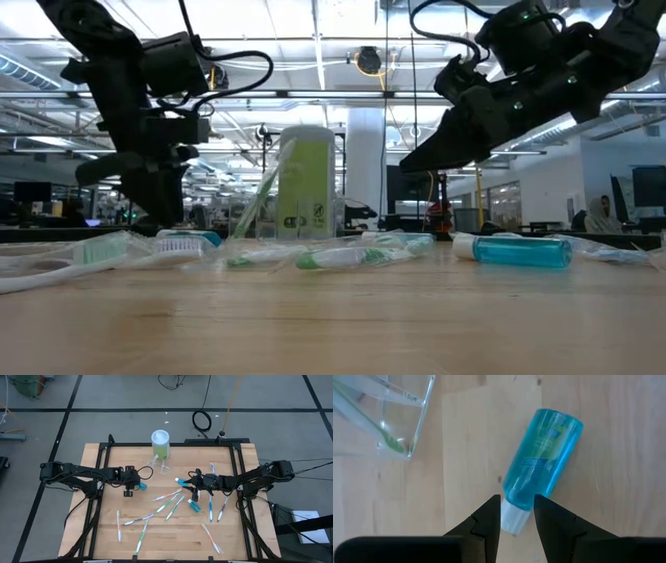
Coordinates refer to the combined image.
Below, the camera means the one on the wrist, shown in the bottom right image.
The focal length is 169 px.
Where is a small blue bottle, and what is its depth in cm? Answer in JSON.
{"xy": [541, 453], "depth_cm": 11.2}
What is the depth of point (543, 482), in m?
0.11
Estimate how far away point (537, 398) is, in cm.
13.4
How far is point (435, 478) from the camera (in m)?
0.16
